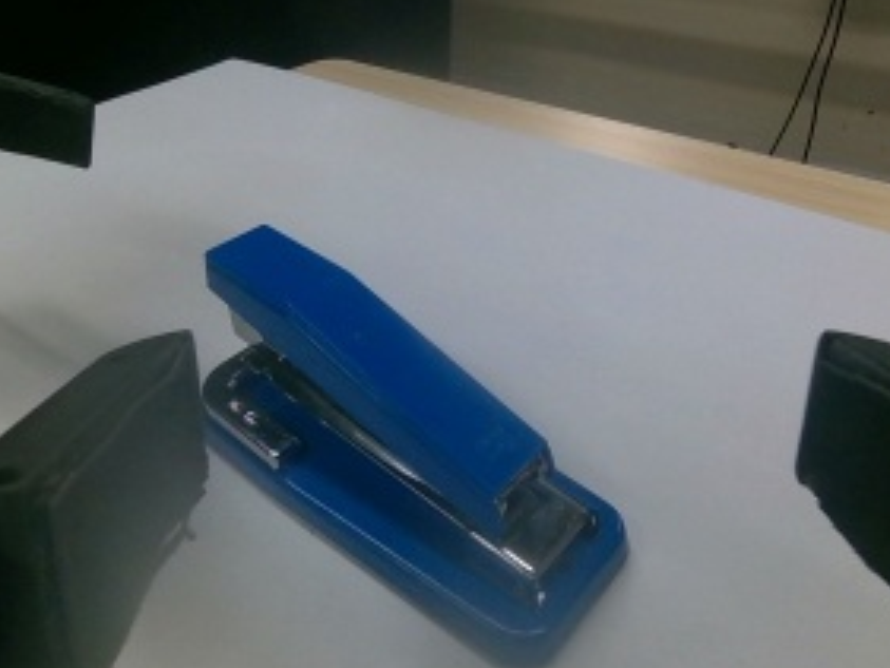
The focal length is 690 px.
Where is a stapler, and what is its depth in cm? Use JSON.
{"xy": [356, 422], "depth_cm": 18.6}
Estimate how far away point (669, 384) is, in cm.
22.9
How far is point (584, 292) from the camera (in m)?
0.273
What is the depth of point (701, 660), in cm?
15.5
